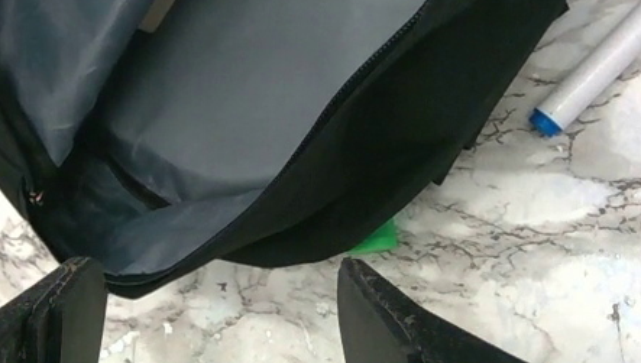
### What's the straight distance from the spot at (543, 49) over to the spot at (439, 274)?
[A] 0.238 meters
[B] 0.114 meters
B

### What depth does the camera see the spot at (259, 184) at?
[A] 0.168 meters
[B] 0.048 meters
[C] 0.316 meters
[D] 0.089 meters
C

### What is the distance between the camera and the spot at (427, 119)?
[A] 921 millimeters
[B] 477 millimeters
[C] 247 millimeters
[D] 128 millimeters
C

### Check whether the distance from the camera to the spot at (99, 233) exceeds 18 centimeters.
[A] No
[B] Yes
B

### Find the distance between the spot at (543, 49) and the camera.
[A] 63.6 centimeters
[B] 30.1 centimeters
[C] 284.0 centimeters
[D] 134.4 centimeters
B

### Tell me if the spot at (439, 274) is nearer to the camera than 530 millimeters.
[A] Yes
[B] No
A

